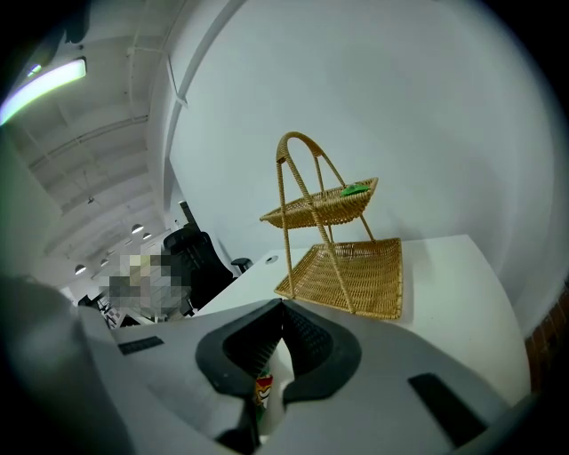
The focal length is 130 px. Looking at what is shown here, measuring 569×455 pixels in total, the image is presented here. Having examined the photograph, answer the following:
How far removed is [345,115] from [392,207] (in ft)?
1.040

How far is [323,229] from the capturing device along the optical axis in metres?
0.172

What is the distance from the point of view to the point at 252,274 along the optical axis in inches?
21.48

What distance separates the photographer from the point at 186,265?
1008mm

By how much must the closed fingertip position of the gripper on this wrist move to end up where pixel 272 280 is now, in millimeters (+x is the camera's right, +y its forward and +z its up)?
(-36, 345, -115)

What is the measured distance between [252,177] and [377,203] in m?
0.564

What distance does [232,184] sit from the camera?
0.760 metres

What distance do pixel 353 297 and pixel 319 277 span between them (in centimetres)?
10.9

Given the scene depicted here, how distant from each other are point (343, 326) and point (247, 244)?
96.4cm

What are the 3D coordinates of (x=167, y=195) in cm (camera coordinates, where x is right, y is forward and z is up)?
(-262.2, 238.9, 83.2)

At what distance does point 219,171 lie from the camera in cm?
78.3

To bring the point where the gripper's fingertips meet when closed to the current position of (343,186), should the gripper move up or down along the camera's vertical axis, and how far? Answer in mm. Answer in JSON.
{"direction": "up", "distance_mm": 155}

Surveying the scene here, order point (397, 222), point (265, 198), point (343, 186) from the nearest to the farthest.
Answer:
point (343, 186), point (397, 222), point (265, 198)

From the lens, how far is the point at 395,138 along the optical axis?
261mm

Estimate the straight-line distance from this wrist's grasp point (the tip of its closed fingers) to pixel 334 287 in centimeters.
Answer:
22.8

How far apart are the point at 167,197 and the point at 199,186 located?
98.95 inches

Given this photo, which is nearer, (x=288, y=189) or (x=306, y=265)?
(x=306, y=265)

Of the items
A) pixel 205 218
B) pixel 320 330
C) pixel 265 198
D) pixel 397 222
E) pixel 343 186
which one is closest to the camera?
pixel 320 330

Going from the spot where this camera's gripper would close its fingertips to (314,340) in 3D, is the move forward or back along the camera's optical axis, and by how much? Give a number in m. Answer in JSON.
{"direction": "back", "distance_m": 0.040}

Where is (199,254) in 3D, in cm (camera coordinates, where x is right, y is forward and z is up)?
(-78.8, 111.4, -20.8)

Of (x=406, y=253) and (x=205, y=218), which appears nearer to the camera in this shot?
(x=406, y=253)

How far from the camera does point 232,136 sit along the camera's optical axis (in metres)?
0.584

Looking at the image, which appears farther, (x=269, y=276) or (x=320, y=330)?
(x=269, y=276)

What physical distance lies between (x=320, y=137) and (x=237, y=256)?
1.121 m

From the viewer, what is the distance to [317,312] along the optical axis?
8.2cm

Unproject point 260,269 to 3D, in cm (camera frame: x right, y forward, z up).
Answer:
(-10.2, 55.7, -16.1)

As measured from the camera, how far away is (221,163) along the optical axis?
727mm
